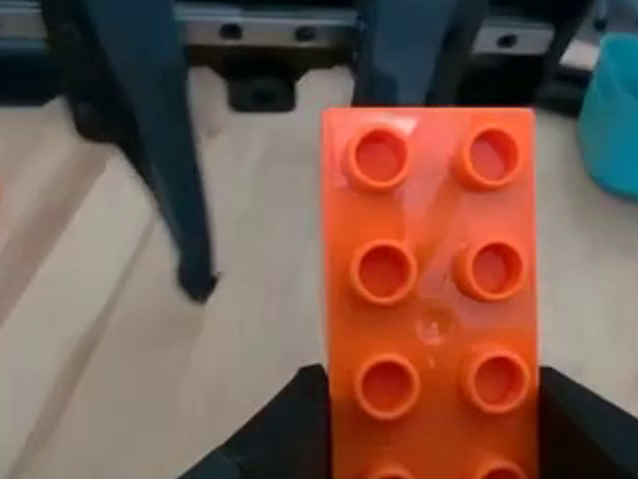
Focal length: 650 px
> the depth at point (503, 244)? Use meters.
0.093 m
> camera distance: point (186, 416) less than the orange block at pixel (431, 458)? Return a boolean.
False
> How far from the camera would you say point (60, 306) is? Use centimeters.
33.2 cm
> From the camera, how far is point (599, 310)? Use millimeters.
391 mm
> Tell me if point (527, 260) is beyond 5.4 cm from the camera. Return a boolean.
True
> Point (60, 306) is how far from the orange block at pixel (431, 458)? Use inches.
11.1 in
